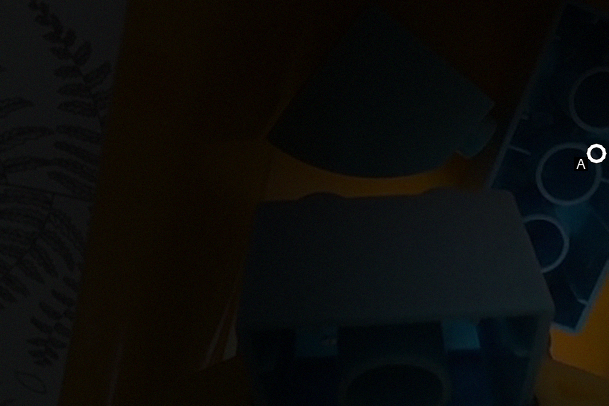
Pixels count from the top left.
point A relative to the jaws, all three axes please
Right by 42 mm, up by 14 mm, forward by 50 mm.
